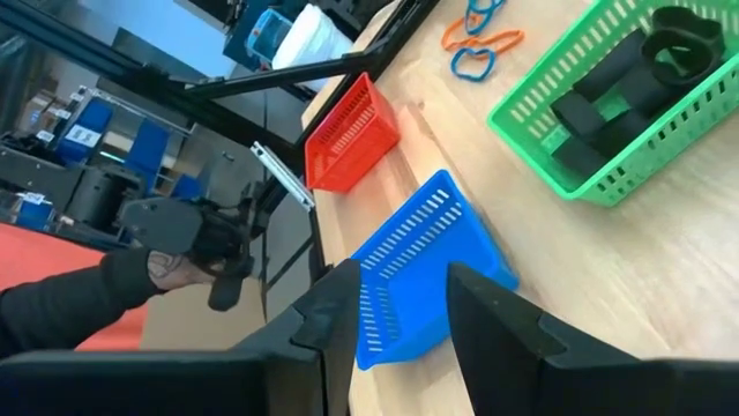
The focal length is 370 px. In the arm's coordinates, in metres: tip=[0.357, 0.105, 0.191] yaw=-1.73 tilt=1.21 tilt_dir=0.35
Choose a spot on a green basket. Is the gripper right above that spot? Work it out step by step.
Green basket: at (522, 119)
Where the gripper would land: (668, 363)
Error right in the picture ≈ -0.019 m
Error up in the picture ≈ 0.189 m
Picture right, in the arm's axes = (cos(yaw), sin(yaw)) = (cos(-1.73), sin(-1.73)) = (-0.159, -0.987)
Picture up, in the arm's axes = (-sin(yaw), cos(yaw)) = (0.987, -0.159)
Move = error right × picture right + error up × picture up = -0.019 × (-0.159, -0.987) + 0.189 × (0.987, -0.159) = (0.190, -0.011) m
Target = tip + move = (0.357, 0.105) + (0.190, -0.011) = (0.547, 0.094) m
Distance to move = √(0.190² + (-0.011)²) = 0.190 m
Lined up (within 0.02 m)? 0.190 ≥ 0.02, so no
